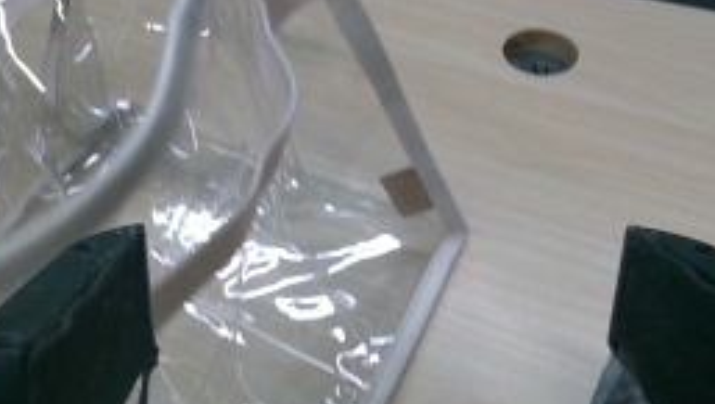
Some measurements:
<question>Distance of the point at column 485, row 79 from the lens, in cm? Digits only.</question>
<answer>40.6</answer>
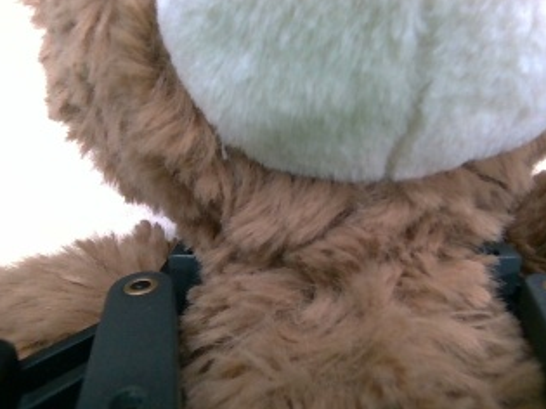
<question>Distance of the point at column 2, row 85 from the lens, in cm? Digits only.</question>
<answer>18.0</answer>
